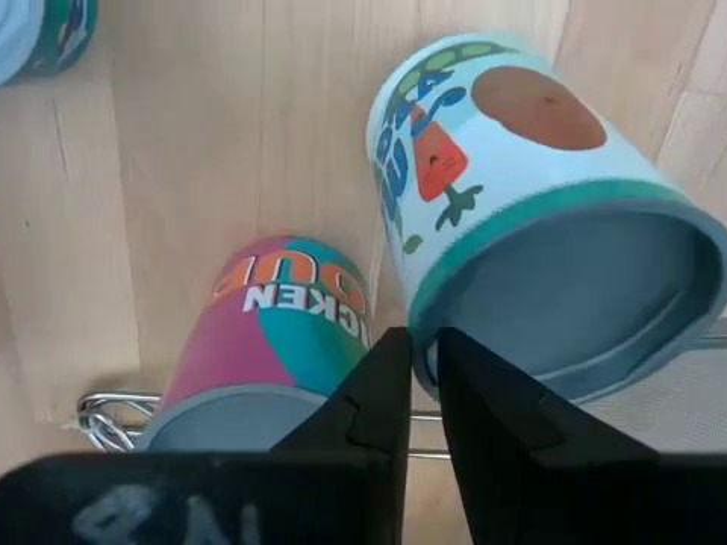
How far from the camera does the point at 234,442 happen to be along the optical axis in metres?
0.115

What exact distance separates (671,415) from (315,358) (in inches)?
7.44

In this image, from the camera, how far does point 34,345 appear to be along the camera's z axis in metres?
0.194

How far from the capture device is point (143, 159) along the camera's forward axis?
0.166 metres

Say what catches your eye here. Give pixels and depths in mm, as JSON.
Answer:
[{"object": "vegetable label", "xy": [552, 199], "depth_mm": 87}]

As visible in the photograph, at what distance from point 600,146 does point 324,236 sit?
107 millimetres

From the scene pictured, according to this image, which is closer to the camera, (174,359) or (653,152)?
(653,152)

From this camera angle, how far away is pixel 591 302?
12.0 cm

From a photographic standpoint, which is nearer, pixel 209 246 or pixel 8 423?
pixel 209 246

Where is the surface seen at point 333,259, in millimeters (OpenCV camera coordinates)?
(-10, -5, 175)

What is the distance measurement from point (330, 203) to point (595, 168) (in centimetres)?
10.3

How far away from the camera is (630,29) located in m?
0.159

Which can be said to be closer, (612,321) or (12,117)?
(612,321)

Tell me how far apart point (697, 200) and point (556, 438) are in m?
0.174

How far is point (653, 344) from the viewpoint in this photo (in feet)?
0.388

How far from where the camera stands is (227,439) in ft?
0.373

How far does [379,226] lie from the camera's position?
0.183m

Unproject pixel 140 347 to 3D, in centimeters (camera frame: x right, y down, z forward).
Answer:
(-9.0, 3.0, 19.9)
